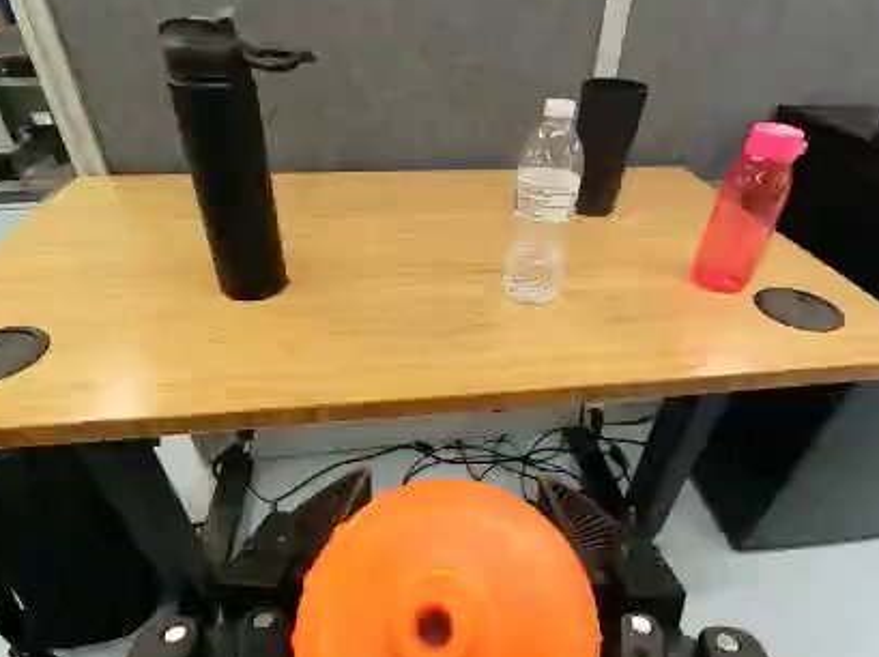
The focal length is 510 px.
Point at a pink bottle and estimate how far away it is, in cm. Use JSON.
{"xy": [755, 190], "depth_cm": 54.0}
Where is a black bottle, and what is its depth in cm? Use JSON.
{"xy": [209, 65], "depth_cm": 42.5}
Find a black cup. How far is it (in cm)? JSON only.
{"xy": [611, 99], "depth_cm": 66.6}
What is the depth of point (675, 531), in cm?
118.7
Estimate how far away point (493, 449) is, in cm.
138.6
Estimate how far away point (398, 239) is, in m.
0.703
